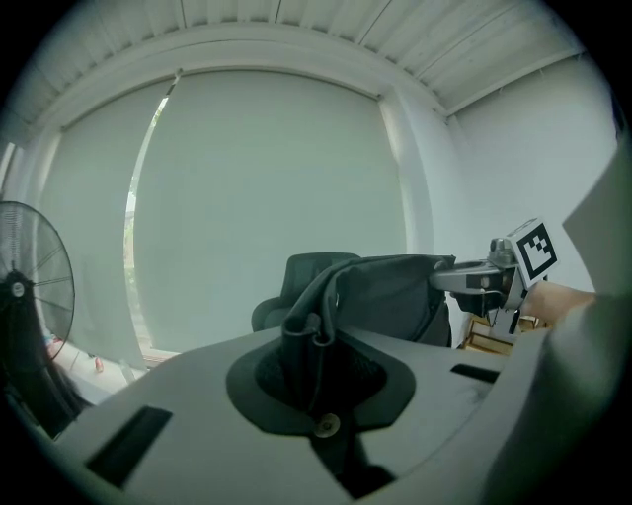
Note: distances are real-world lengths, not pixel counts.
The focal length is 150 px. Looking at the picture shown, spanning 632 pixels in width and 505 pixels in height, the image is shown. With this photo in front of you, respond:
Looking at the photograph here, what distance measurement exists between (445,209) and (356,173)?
752mm

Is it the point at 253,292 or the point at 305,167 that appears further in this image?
the point at 305,167

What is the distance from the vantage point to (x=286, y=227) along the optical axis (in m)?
0.80

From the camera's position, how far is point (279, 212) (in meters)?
0.79

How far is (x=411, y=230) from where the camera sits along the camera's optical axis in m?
1.04

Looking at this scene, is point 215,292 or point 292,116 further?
point 292,116

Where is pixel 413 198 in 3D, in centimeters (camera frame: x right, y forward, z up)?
(75.0, 99.9, 39.6)

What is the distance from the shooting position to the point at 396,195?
3.497 feet

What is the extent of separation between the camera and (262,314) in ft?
1.51

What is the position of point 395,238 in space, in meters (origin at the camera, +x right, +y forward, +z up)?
(0.599, 1.043, 0.089)

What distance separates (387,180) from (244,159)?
40.00 inches

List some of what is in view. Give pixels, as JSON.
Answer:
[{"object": "bag", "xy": [385, 295]}]

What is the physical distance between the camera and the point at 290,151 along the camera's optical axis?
31.69 inches

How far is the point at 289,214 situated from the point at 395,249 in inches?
31.49

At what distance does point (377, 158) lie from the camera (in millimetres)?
1020

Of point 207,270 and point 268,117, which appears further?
point 268,117

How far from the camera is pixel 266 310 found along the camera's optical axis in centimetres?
47.0

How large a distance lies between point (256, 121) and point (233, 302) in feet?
3.58
